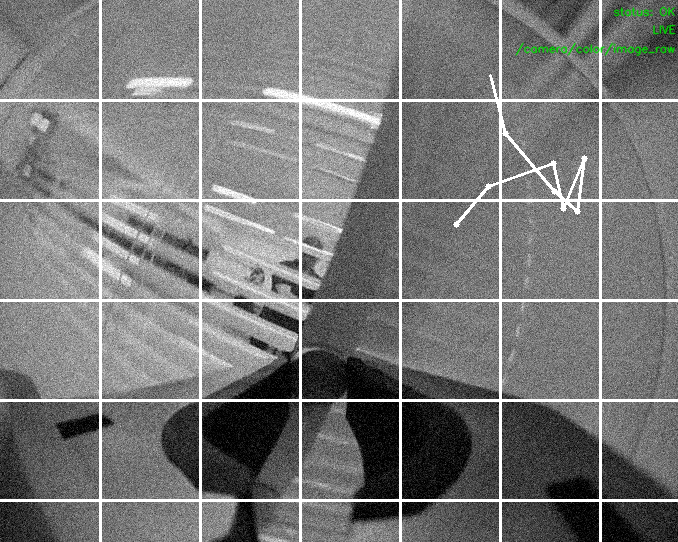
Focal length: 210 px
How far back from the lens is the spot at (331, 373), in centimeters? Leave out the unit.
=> 10.5
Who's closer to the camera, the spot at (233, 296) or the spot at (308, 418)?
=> spot at (308, 418)
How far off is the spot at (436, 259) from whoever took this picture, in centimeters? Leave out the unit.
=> 15.8
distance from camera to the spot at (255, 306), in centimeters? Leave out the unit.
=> 14.2
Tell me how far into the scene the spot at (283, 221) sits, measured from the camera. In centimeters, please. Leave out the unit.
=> 15.2
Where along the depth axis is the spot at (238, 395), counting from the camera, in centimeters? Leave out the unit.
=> 6.7
